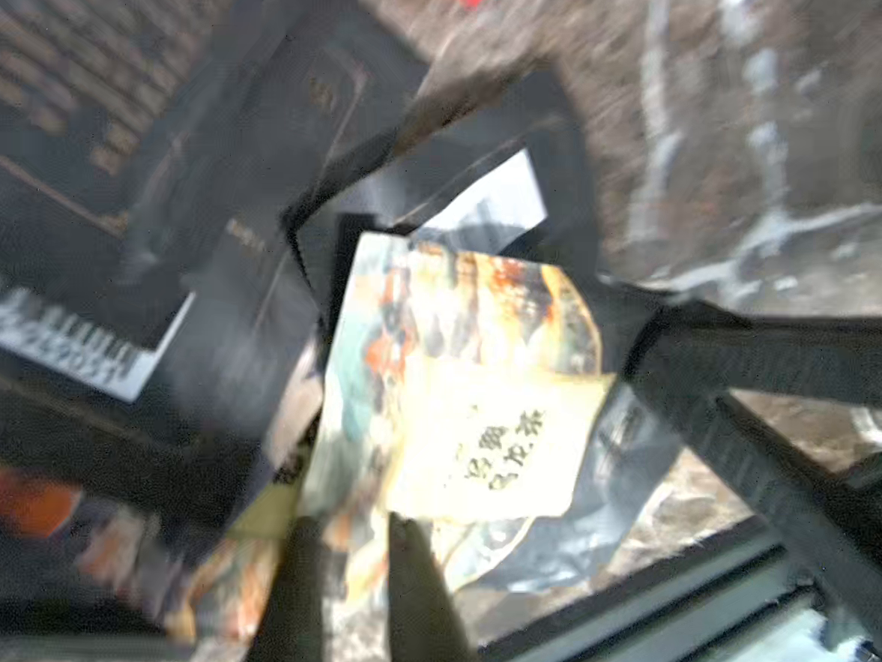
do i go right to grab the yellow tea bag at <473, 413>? Yes.
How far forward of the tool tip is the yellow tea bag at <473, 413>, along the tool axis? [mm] 11
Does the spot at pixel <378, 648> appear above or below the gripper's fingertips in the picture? Below.
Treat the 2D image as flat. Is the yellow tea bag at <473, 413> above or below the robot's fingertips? Above.
